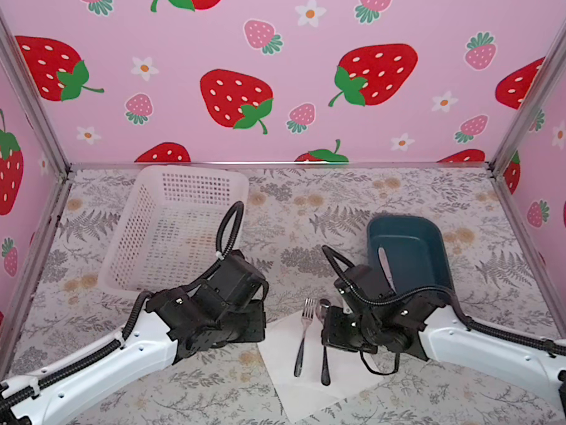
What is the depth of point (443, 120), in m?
1.180
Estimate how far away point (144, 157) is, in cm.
125.7
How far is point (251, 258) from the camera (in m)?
1.054
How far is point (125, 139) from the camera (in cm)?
120.9
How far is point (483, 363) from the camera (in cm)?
54.7
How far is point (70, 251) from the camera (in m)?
1.068
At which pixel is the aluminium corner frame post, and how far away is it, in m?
(57, 133), 1.194 m
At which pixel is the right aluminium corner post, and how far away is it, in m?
(561, 77), 1.036 m
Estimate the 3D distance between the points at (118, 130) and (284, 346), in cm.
69.1
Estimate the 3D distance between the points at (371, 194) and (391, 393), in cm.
50.4
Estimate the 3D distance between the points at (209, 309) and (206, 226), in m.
0.501
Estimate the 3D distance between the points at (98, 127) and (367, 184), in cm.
71.5
